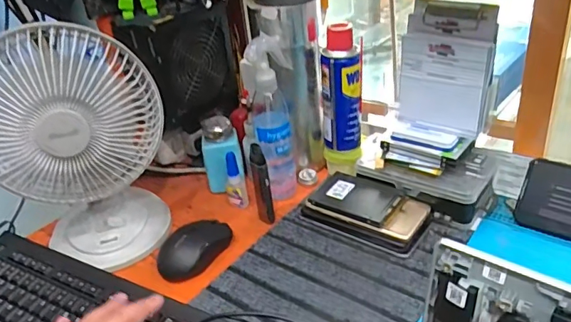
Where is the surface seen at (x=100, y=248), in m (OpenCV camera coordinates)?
(-0.222, 0.106, 0.583)

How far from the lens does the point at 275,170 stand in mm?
640

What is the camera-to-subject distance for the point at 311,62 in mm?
633

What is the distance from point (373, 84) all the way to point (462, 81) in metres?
0.342

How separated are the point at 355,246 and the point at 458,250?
0.333 metres

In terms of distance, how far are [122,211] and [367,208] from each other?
30.8cm

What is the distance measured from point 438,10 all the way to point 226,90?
13.29 inches

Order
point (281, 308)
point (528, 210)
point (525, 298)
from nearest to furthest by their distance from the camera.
point (525, 298)
point (281, 308)
point (528, 210)

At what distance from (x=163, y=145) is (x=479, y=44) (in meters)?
0.471

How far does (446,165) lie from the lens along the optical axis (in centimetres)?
56.6

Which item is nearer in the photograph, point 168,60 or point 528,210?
point 528,210

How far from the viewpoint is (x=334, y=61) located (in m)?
0.597

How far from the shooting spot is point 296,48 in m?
0.621

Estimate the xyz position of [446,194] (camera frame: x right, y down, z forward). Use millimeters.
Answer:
(185, 39, 560)

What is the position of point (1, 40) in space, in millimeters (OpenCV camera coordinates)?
(-263, -112, 450)

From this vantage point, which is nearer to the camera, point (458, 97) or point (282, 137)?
point (458, 97)

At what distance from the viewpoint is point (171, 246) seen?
0.562 m

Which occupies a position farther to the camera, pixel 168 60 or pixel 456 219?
pixel 168 60

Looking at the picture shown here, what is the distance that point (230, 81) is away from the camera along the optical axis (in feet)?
2.444

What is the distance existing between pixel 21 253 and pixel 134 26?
1.021ft

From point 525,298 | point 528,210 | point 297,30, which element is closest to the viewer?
point 525,298

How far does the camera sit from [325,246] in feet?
1.870

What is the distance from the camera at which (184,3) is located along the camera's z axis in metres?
0.660
